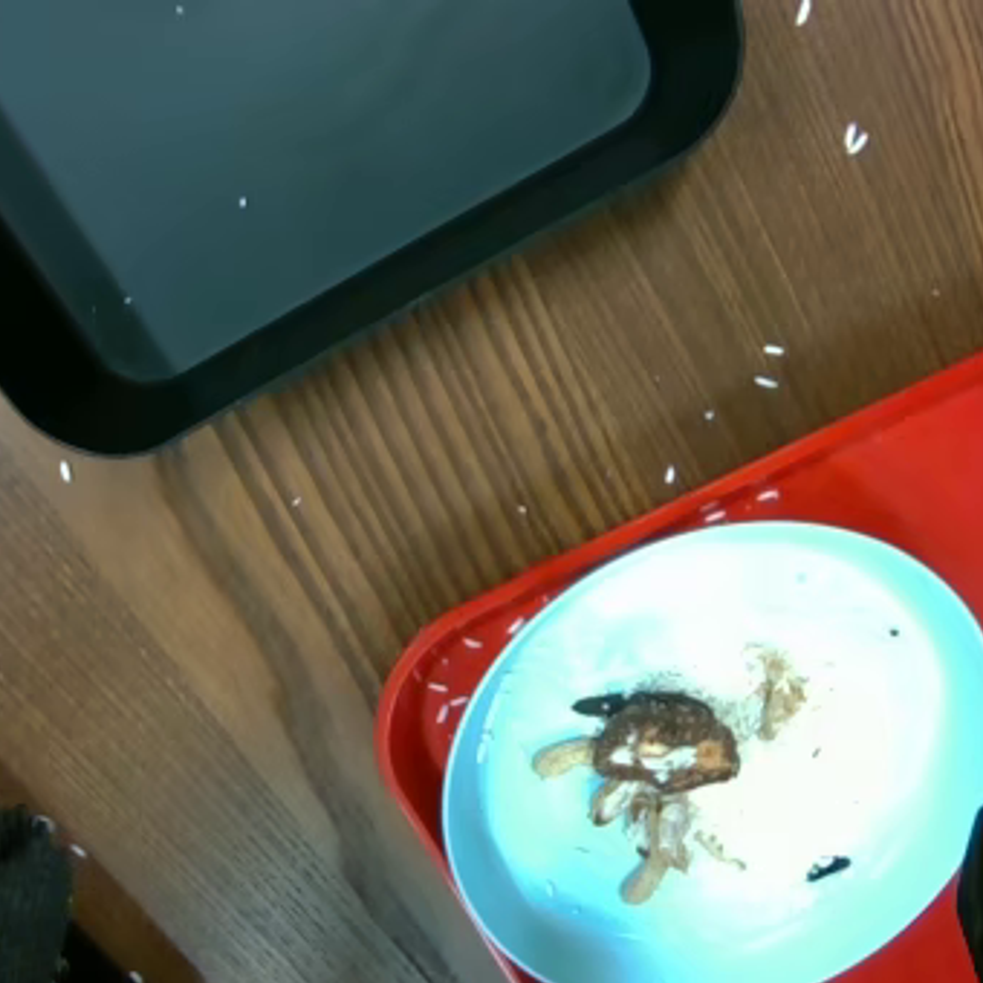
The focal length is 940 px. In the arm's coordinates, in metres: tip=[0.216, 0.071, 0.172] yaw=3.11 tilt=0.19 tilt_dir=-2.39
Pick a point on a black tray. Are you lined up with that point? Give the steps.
Black tray: at (310, 174)
Spot straight below the gripper: (424, 433)
Gap right in the image ≈ -0.028 m
Gap up in the image ≈ 0.070 m
Image right, in the arm's axes = (cos(yaw), sin(yaw)) = (cos(3.11), sin(3.11)) = (-1.000, 0.032)
Image up, in the arm's axes = (-sin(yaw), cos(yaw)) = (-0.032, -1.000)
Move = gap right * image right + gap up * image up = -0.028 * (-1.000, 0.032) + 0.070 * (-0.032, -1.000) = (0.026, -0.071) m
New position = tip + move = (0.216, 0.071) + (0.026, -0.071) = (0.242, 0.000) m
Length of the move = sqrt(0.026^2 + (-0.071)^2) = 0.076 m
Lined up (within 0.02 m)? 0.076 >= 0.02, so no
